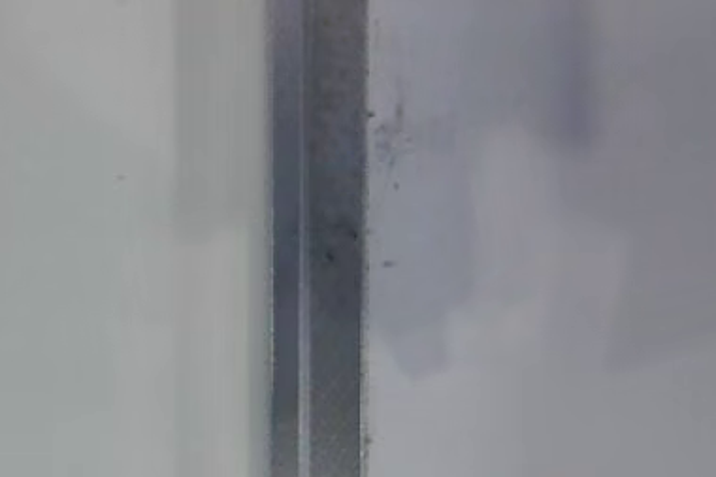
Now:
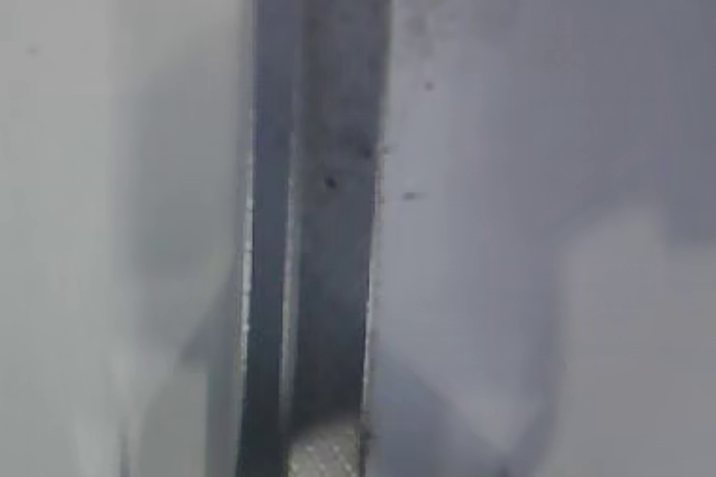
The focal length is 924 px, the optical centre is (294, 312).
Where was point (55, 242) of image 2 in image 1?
[137, 305]
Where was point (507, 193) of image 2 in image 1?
[456, 258]
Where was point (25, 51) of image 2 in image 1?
[117, 176]
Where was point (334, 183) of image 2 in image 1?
[332, 256]
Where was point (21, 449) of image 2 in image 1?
[114, 458]
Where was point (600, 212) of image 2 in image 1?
[524, 269]
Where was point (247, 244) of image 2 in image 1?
[273, 301]
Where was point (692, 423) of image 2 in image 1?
[609, 424]
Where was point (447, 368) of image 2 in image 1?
[422, 387]
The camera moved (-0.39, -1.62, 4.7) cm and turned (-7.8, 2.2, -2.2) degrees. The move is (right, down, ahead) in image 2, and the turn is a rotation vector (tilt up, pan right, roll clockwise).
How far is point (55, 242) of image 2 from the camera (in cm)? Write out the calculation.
Match in image 1: (137, 305)
Lens distortion: small
Corrected for the turn = (137, 305) rotated by (7.8, -2.2, 2.2) degrees = (101, 171)
Parallax in y = 171 - 242 = -71 px
Pixels from centre = 171 - 312 = -141 px
Depth = (focal length * move down - pixels from centre * move ahead) / parallax = (924 * (-1.62) - (-141) * 4.7) / (-71) = (-1496.88 - (-662.7)) / (-71) = -834.18 / (-71) = 11.7 cm
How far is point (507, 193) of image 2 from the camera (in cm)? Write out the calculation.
Match in image 1: (456, 258)
Lens distortion: small
Corrected for the turn = (456, 258) rotated by (7.8, -2.2, 2.2) degrees = (426, 136)
Parallax in x = 426 - 507 = -81 px
Pixels from centre = 426 - 294 = 132 px
Depth = (focal length * move right - pixels from centre * move ahead) / parallax = (924 * (-0.39) - 132 * 4.7) / (-81) = (-360.36 - 620.4) / (-81) = -980.76 / (-81) = 12.1 cm
